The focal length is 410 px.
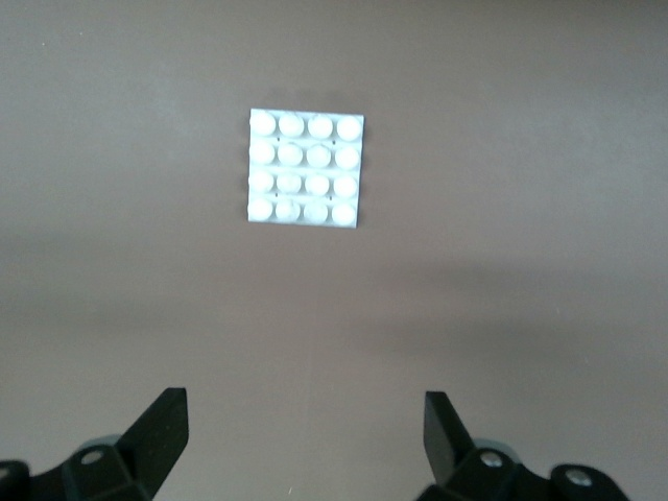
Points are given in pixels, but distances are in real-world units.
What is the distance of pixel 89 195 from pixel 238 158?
18.4 cm

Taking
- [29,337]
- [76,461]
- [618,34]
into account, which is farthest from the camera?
[29,337]

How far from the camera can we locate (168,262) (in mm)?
486

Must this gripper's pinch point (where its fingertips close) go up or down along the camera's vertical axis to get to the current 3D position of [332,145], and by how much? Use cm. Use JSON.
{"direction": "up", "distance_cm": 18.1}

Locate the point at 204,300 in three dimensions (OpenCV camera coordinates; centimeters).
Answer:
(-16.2, 5.9, 49.4)

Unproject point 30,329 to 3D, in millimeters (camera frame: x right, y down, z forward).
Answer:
(-384, 97, 502)

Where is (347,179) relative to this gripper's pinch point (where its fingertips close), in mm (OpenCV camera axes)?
(23, -143, 296)

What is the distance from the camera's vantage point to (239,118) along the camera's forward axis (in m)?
0.458

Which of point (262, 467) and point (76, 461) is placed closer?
point (76, 461)

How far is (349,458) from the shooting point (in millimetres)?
530

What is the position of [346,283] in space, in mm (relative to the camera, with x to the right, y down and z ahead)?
(11, 38, 489)

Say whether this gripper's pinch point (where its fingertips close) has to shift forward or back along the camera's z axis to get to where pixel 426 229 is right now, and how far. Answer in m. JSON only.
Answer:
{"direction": "forward", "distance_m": 0.314}

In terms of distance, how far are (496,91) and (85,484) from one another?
489 mm

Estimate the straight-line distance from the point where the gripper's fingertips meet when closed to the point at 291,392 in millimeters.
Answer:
373

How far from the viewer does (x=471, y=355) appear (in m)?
0.504

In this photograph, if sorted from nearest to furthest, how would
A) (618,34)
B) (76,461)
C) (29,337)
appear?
1. (76,461)
2. (618,34)
3. (29,337)

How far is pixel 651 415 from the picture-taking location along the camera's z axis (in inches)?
20.30

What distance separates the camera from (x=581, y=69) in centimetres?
44.6

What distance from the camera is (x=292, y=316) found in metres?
0.497

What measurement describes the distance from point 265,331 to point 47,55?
0.398 m

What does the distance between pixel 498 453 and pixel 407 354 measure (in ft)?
1.327

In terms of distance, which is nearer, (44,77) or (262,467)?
(44,77)

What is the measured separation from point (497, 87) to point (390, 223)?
0.633ft

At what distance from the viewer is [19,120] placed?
1.506 feet

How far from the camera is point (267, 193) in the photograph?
0.468m

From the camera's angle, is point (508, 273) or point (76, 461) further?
point (508, 273)

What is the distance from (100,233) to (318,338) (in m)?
0.292
